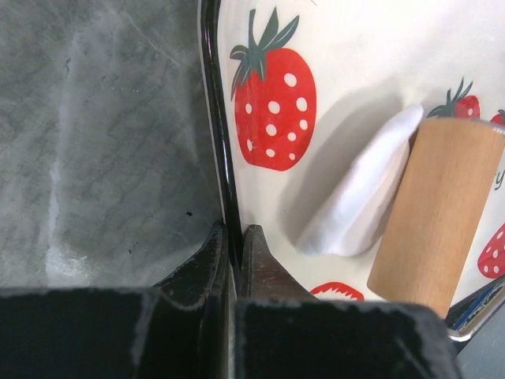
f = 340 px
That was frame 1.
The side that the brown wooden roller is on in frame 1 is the right.
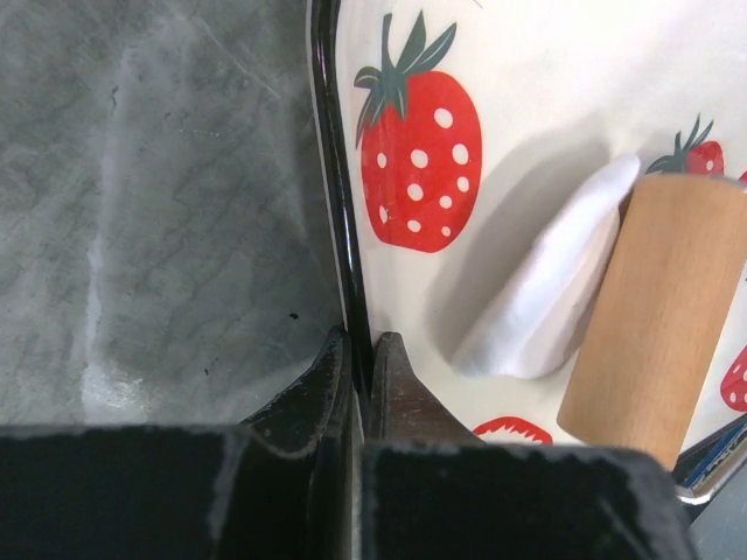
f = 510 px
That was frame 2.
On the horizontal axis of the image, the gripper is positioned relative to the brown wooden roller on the left.
